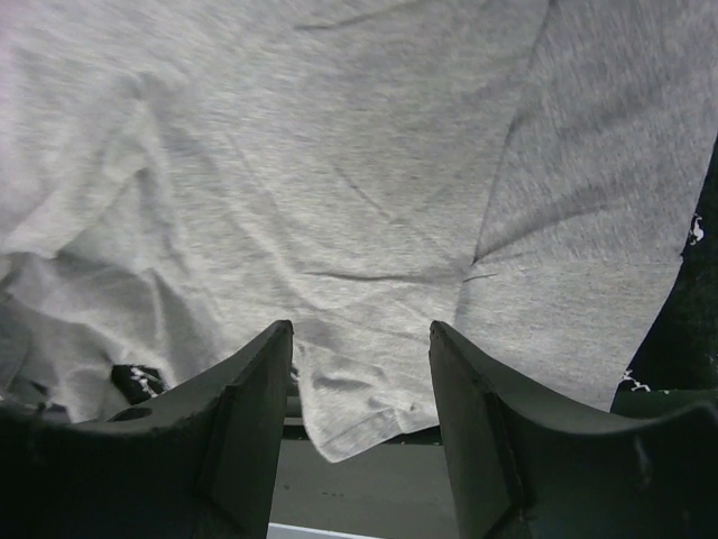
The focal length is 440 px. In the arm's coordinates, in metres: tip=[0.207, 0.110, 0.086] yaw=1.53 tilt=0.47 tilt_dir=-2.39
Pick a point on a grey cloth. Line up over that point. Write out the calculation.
Grey cloth: at (226, 167)
Where the gripper would land: (412, 238)
Error right in the image ≈ -0.097 m
Error up in the image ≈ 0.025 m
Image right, in the arm's axes = (cos(yaw), sin(yaw)) = (cos(1.53), sin(1.53)) = (0.041, 0.999)
Image up, in the arm's axes = (-sin(yaw), cos(yaw)) = (-0.999, 0.041)
Move = error right · image right + error up · image up = -0.097 · (0.041, 0.999) + 0.025 · (-0.999, 0.041) = (-0.029, -0.096) m
New position = tip + move = (0.207, 0.110) + (-0.029, -0.096) = (0.178, 0.014) m
Length of the move = √((-0.029)² + (-0.096)²) = 0.100 m
Lined up before moving (within 0.02 m)? 0.100 ≥ 0.02, so no
